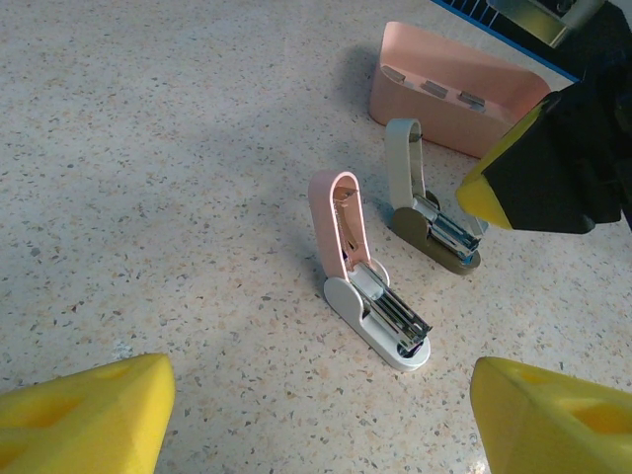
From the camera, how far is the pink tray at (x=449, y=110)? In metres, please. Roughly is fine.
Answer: 0.32 metres.
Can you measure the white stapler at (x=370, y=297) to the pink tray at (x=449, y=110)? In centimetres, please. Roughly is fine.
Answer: 19 centimetres.
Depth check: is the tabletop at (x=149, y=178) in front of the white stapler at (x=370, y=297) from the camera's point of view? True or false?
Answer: False.
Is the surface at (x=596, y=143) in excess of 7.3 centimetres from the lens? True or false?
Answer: True.
